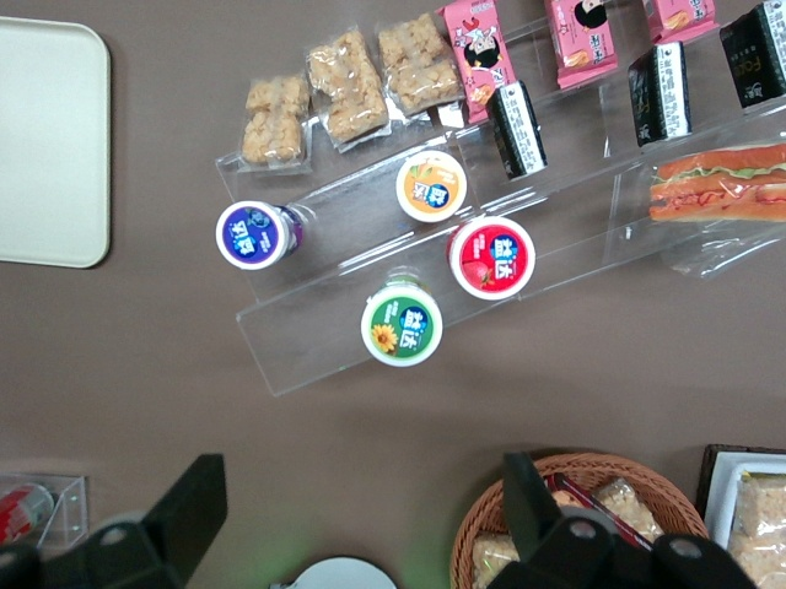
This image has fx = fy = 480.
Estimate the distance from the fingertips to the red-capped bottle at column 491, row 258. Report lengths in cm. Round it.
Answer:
19 cm
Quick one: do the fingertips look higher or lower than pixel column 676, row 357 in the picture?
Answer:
lower
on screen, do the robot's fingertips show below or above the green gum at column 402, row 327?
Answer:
below
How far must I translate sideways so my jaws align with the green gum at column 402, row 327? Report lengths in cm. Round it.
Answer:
right by 1 cm
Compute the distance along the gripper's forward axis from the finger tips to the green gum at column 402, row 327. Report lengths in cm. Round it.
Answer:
17 cm
